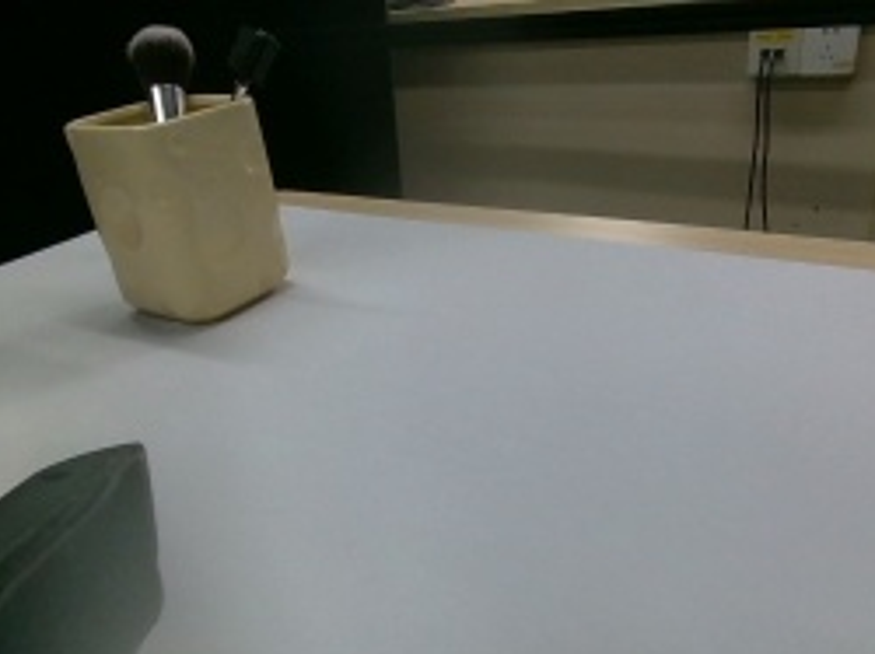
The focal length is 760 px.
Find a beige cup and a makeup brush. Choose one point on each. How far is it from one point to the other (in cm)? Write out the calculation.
Beige cup: pixel (180, 183), depth ≈ 38.5 cm
Makeup brush: pixel (159, 50), depth ≈ 39.9 cm
Offset across the image ≈ 7.7 cm
Depth offset = 39.9 − 38.5 = 1.4 cm
Total distance = √(offset across the image² + depth offset²) = √(7.7² + 1.4²) = 7.8 cm
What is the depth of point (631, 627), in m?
0.21
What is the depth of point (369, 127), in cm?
135.4
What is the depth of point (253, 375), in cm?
36.5
